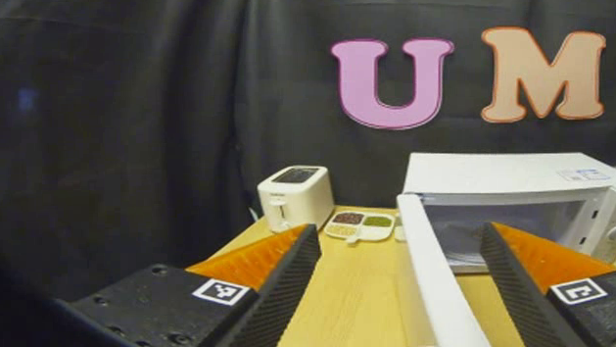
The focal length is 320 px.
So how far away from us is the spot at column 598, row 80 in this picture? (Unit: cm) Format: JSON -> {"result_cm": 48.3}
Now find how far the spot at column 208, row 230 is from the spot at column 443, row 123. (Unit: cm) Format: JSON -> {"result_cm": 74.7}
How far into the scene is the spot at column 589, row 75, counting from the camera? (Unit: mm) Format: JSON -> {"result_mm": 491}
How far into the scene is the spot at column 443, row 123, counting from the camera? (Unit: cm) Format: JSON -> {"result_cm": 70.0}
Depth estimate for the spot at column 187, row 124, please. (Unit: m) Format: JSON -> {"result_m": 0.788}
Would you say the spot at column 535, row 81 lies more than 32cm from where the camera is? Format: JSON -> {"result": true}
